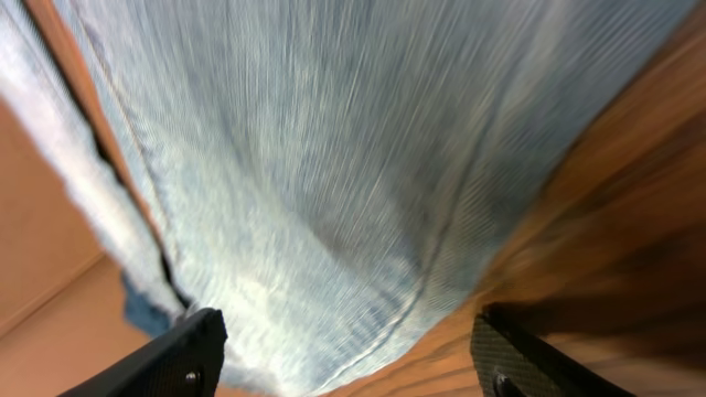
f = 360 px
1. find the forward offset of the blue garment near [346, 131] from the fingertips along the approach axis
around 0.4 inches
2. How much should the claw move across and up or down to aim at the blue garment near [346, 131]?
left: 0.0 inches, then up: 2.0 inches
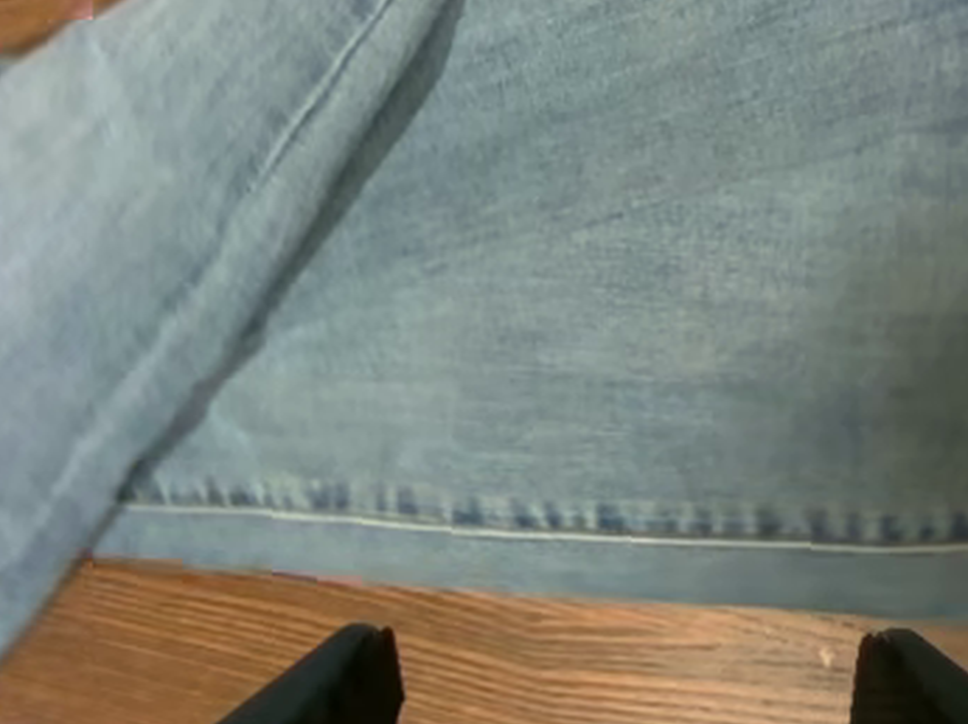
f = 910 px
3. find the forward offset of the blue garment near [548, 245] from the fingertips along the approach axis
around 6.5 inches
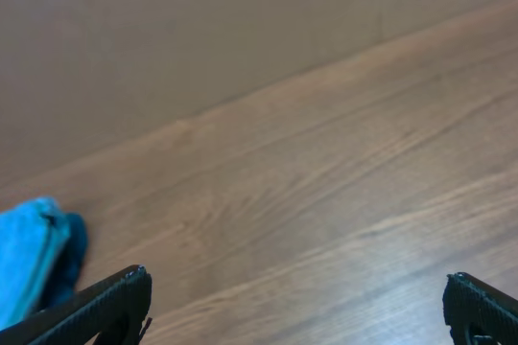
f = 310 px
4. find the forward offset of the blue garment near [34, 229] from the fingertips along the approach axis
around 9.0 inches
